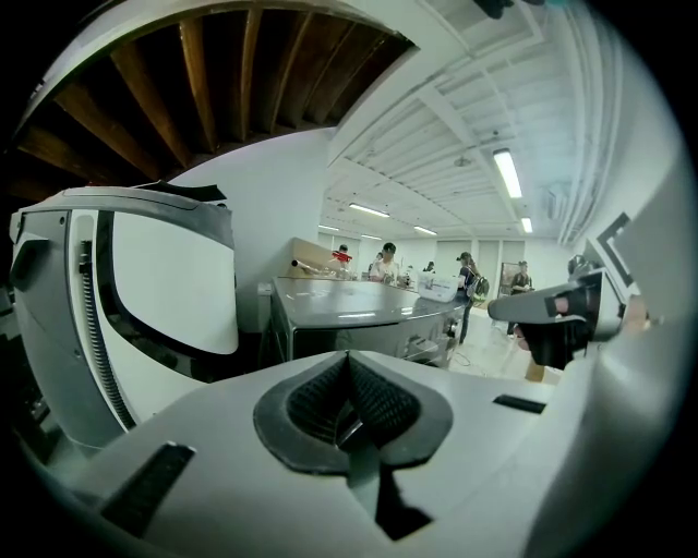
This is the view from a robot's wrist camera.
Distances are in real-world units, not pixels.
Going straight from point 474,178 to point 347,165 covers 2.09 m.
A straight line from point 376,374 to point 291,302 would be 0.31 m long.
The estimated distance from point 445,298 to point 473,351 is 2.67 m.
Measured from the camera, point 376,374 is 0.08 m away.
